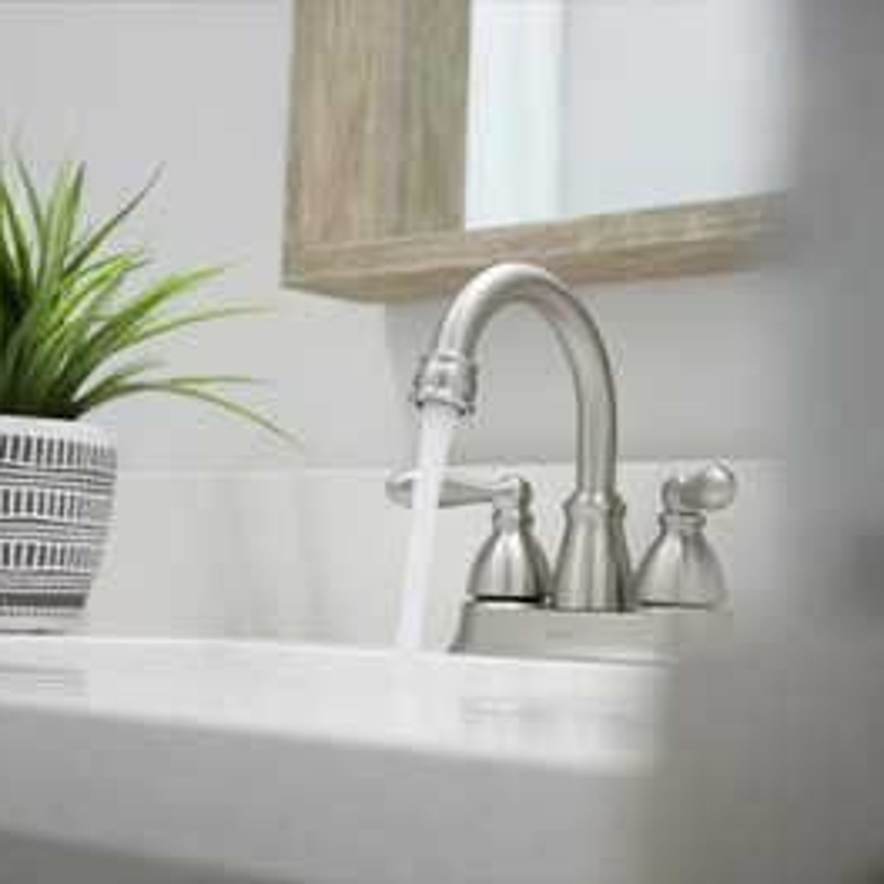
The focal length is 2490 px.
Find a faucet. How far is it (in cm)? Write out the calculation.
Location: (594, 510)
Edges: (470, 282), (641, 661)
Size in the image = sqrt((641 - 470)^2 + (661 - 282)^2) = 416 px
True size ≈ 20.9 cm
Distance = focal length * true size / size in the image = 2490 * 20.9 / 416 = 125.1 cm
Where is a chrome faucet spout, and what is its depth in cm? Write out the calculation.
Location: (594, 423)
Edges: (487, 272), (627, 607)
Size in the image = sqrt((627 - 487)^2 + (607 - 272)^2) = 363 px
True size ≈ 18.4 cm
Distance = focal length * true size / size in the image = 2490 * 18.4 / 363 = 126.2 cm
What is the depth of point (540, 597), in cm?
126.8
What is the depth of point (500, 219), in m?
1.424
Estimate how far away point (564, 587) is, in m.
1.257
